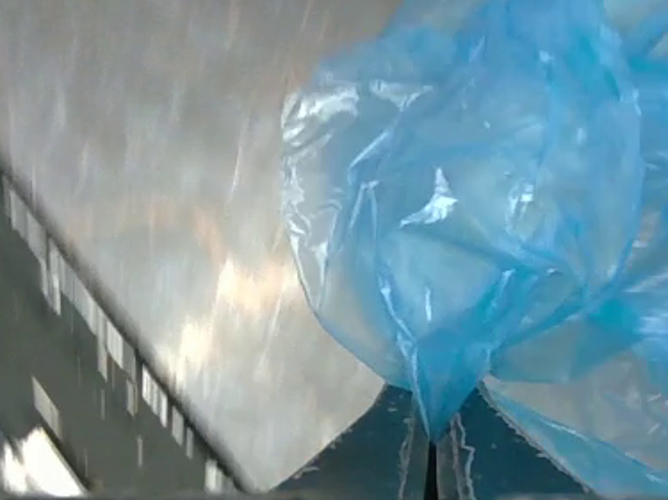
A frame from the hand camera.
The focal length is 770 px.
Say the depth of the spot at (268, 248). 12.4 inches
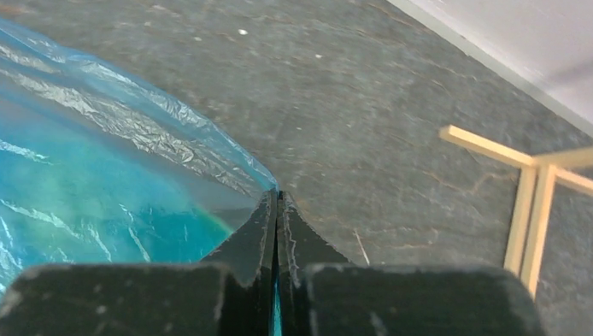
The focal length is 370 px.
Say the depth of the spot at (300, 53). 18.1 inches
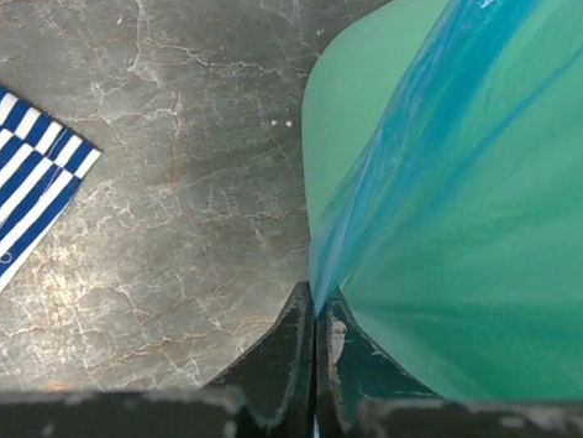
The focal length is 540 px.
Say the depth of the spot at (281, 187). 10.3 inches
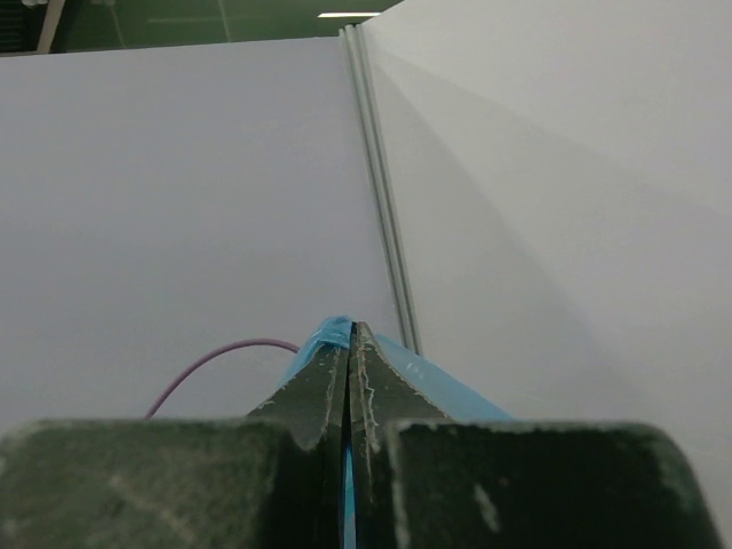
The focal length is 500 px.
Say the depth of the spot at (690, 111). 22.3 inches
